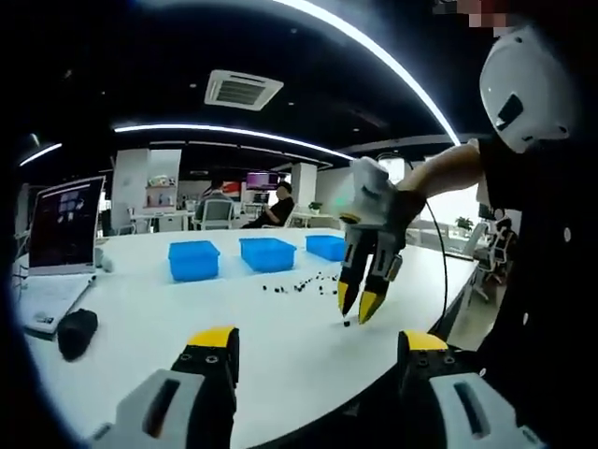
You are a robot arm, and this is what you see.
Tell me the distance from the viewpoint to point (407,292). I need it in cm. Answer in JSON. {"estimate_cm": 38.5}
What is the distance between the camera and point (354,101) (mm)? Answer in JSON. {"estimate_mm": 2313}
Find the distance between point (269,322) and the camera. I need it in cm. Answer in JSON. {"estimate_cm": 25.6}
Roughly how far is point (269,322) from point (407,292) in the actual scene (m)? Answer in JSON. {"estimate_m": 0.298}
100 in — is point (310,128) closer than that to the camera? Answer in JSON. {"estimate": false}
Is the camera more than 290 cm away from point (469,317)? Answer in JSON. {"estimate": false}
